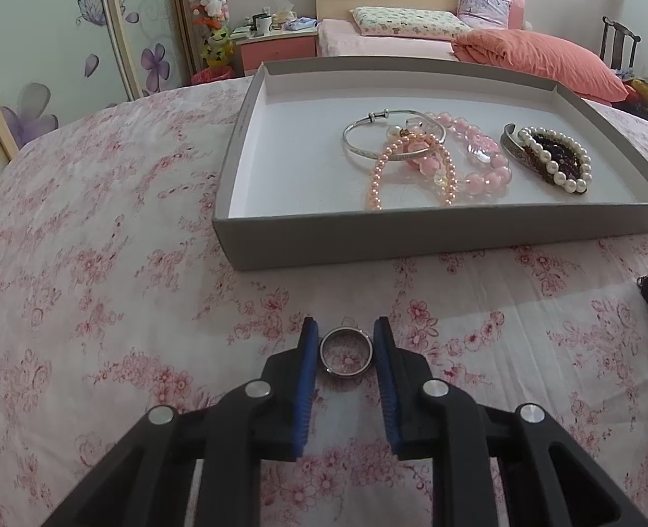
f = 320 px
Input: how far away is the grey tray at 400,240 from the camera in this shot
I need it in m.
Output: About 0.14 m
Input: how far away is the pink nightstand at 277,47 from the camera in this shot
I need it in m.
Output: About 1.52 m
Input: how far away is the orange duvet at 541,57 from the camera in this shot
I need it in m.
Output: About 0.80 m
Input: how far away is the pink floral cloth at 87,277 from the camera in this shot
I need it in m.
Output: About 0.15 m
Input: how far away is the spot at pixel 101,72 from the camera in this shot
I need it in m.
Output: About 0.90 m
